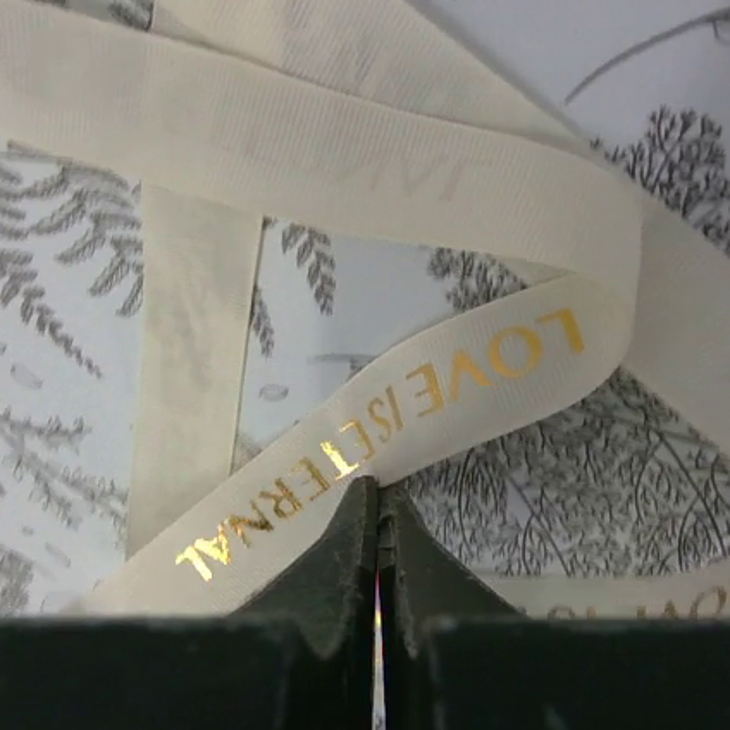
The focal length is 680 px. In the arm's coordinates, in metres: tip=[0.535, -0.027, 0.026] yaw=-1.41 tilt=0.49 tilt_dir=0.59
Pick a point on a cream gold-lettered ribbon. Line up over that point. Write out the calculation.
Cream gold-lettered ribbon: pixel (352, 121)
Where the gripper would land: (384, 475)
Error right in the picture ≈ -0.004 m
Error up in the picture ≈ 0.077 m
Picture right, in the arm's axes = (cos(yaw), sin(yaw)) = (cos(-1.41), sin(-1.41)) = (0.160, -0.987)
Picture up, in the arm's axes = (-sin(yaw), cos(yaw)) = (0.987, 0.160)
Move = error right * picture right + error up * picture up = -0.004 * (0.160, -0.987) + 0.077 * (0.987, 0.160) = (0.075, 0.016) m
Goal = tip + move = (0.535, -0.027) + (0.075, 0.016) = (0.610, -0.011) m
Distance to move = sqrt(0.075^2 + 0.016^2) = 0.077 m
Lined up before the move (within 0.02 m)? 0.077 >= 0.02, so no
